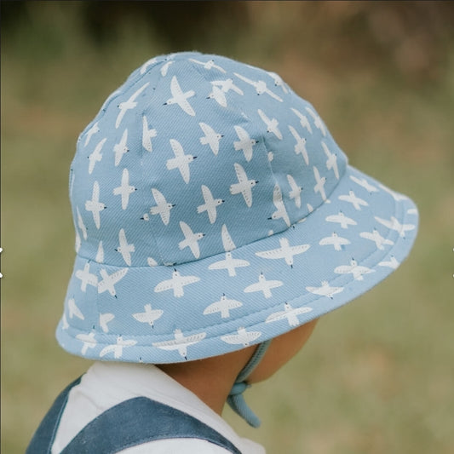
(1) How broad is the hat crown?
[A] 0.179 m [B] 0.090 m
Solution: A
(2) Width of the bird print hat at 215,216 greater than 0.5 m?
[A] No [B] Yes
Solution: A
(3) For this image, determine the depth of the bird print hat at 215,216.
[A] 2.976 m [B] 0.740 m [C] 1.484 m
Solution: B
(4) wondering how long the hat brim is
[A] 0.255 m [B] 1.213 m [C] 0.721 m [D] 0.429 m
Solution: A
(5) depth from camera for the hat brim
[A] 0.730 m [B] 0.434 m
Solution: A
